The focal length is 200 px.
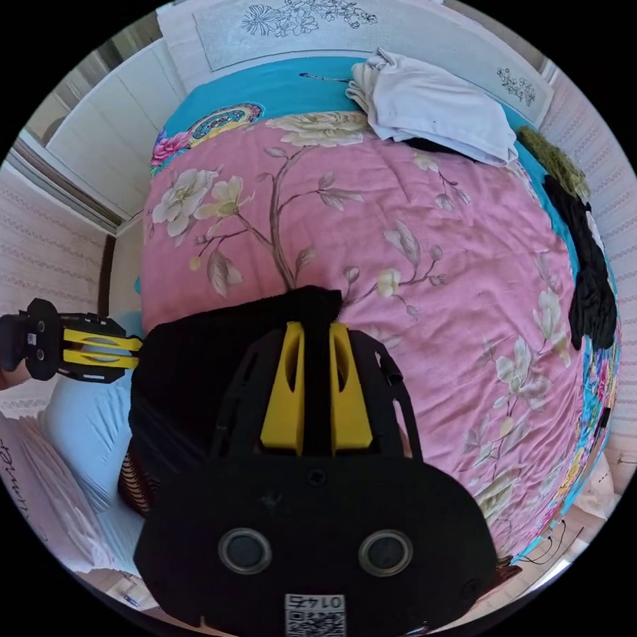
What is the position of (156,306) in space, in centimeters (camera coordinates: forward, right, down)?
(20.5, -21.3, -1.7)

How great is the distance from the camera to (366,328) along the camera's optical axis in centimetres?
18.9

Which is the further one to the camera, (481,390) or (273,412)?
(481,390)

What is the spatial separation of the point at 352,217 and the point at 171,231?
24.2 centimetres

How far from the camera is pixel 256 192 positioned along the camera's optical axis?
8.10 inches

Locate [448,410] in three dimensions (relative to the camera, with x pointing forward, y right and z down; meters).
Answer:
(0.183, 0.151, 0.105)

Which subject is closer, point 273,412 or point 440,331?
point 273,412

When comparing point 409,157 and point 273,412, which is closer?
point 273,412

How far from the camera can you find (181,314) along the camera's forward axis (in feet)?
0.65

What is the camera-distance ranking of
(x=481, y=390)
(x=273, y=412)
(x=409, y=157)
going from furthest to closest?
(x=409, y=157), (x=481, y=390), (x=273, y=412)

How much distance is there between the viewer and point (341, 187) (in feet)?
0.69

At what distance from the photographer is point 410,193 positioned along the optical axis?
0.694 feet

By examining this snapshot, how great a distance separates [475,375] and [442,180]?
27.6cm

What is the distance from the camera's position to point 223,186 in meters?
0.21

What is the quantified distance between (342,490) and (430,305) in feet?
0.66

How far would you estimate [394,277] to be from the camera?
19.4 cm

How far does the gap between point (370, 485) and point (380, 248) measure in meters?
0.20

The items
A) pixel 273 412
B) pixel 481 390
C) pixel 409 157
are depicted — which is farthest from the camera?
pixel 409 157

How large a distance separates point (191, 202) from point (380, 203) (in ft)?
0.82

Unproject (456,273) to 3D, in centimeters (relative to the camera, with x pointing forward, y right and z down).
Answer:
(19.7, 16.4, -5.5)

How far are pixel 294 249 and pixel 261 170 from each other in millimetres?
135

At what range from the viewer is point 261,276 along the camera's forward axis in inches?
7.68

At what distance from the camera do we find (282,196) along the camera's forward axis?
0.20 metres
